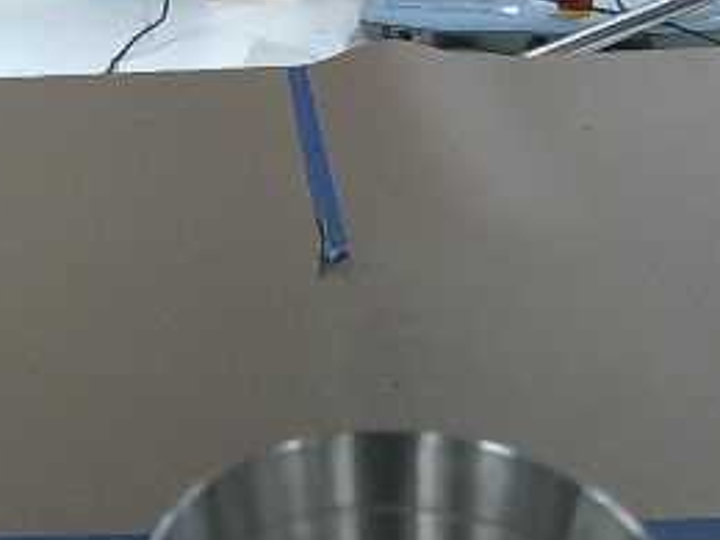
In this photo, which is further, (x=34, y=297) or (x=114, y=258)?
(x=114, y=258)

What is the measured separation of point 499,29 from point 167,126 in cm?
50.4

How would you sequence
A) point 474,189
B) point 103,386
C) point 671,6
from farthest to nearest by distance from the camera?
point 671,6 → point 474,189 → point 103,386

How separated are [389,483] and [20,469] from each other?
8.63 inches

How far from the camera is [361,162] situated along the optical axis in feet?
1.799

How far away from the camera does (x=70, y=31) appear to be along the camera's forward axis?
3.790ft

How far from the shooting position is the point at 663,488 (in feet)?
1.115

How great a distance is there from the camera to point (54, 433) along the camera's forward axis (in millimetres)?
355

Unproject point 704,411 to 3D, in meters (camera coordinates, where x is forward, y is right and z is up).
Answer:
(0.373, 0.093, -0.038)

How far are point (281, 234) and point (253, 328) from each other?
7.5cm

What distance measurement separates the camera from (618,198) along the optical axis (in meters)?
0.511

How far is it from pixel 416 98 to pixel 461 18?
0.457 metres

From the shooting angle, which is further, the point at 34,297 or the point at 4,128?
the point at 4,128

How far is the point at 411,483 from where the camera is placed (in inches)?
5.66

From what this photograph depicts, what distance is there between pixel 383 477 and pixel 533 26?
0.922 meters

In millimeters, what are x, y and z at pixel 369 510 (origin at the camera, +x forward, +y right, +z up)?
(145, 1, -26)

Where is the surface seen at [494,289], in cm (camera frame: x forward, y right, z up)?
(43.9, 4.4, -0.6)

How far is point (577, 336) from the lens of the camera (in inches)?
16.21

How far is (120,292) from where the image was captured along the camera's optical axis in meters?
0.436

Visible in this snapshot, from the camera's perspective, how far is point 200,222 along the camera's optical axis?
19.21 inches

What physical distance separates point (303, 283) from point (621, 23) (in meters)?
0.603

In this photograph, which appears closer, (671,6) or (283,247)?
(283,247)

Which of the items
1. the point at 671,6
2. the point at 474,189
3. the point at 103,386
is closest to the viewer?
the point at 103,386
